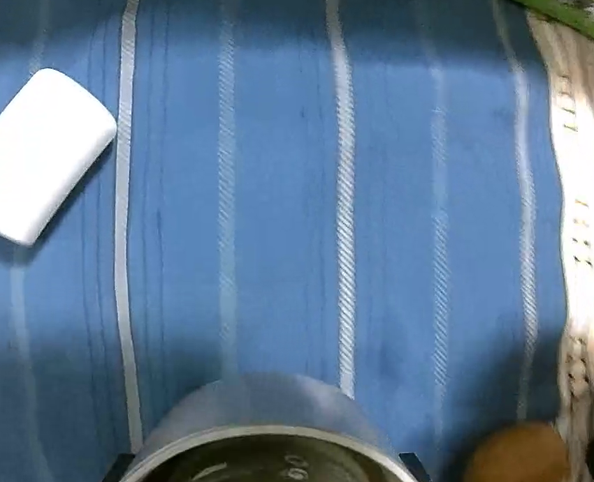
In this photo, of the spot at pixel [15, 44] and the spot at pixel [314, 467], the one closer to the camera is the spot at pixel [314, 467].
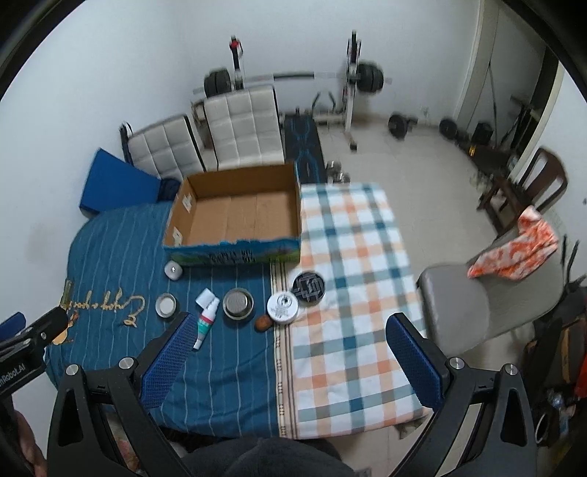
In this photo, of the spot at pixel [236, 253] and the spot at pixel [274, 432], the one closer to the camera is the spot at pixel [274, 432].
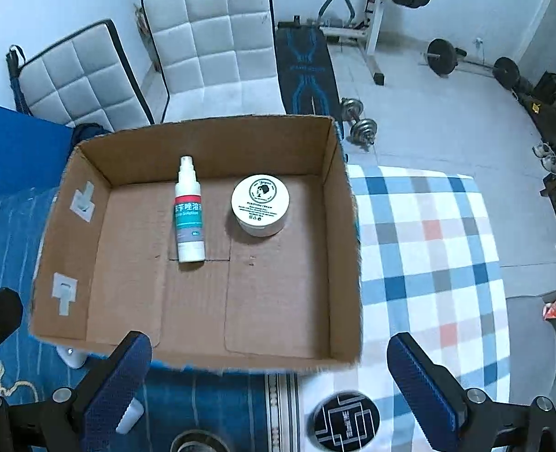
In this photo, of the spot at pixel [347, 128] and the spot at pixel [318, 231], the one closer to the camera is the spot at pixel [318, 231].
